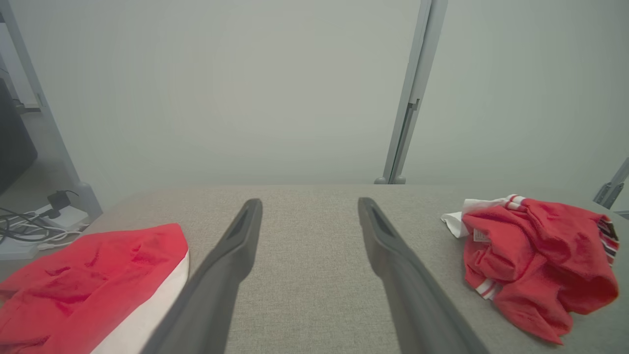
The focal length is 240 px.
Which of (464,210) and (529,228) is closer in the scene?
(529,228)

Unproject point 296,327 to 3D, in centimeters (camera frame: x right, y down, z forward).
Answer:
(-1.8, 14.2, 24.4)

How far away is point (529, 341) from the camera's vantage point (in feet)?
0.79

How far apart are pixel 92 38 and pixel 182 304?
0.78 m

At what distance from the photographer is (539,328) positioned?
23.6 centimetres

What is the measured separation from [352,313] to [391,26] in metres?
0.68

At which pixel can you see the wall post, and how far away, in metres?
(410, 98), 0.726 metres

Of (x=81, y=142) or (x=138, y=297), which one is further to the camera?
(x=81, y=142)

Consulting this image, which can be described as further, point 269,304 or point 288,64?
point 288,64

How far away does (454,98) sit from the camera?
2.404 feet

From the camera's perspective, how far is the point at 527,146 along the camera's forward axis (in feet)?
2.76

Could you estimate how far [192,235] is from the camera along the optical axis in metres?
0.35

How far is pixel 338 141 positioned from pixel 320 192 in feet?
1.04

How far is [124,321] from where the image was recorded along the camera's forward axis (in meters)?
0.22

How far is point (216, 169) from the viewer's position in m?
0.75

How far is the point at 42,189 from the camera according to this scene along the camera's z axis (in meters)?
1.15

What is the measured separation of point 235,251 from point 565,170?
1.31m

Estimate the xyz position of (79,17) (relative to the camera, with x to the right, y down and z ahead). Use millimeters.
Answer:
(-533, -388, 512)
